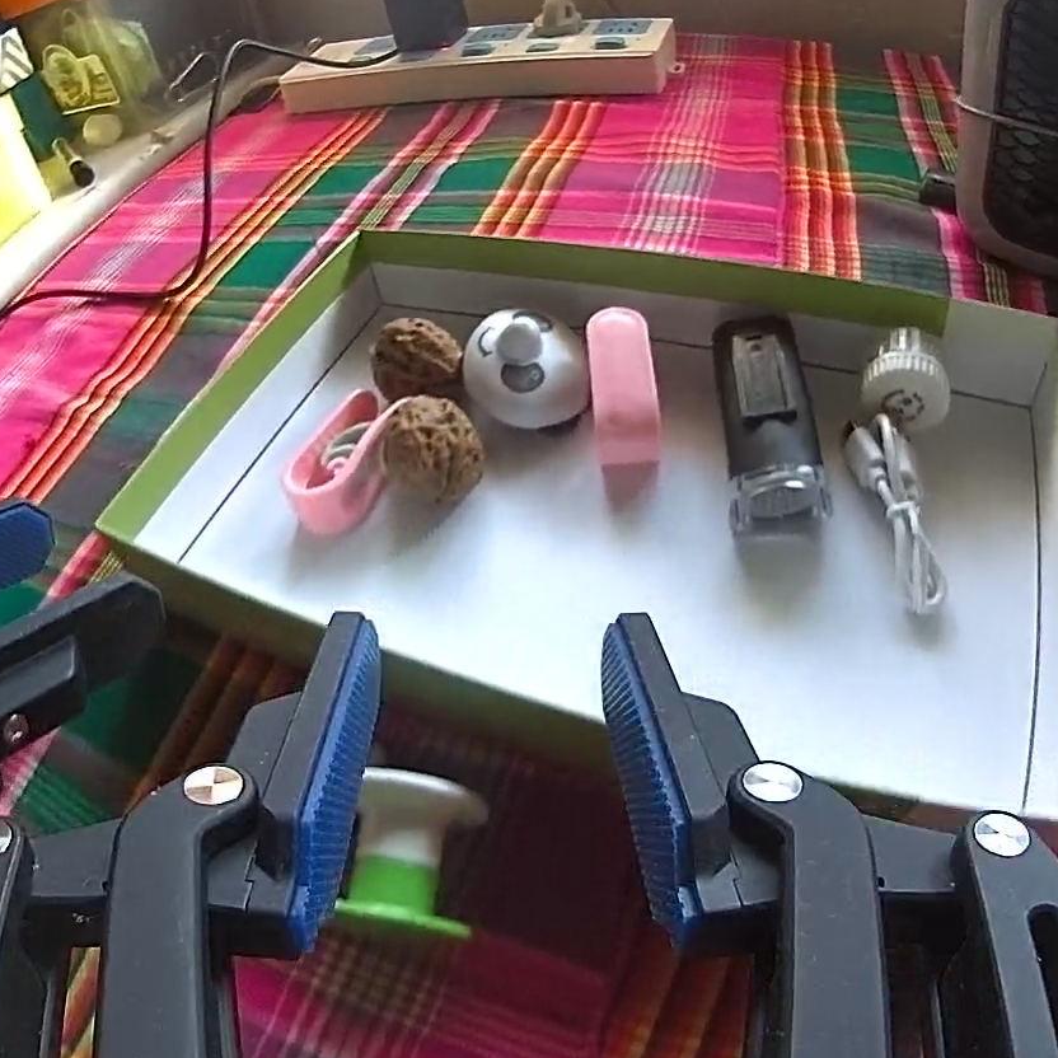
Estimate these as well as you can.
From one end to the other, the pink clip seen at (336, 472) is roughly 3.8 centimetres.
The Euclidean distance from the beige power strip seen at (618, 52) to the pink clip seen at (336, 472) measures 31.0 centimetres.
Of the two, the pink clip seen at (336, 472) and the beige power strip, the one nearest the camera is the pink clip.
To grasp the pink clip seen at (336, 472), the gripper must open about 2.7 centimetres.
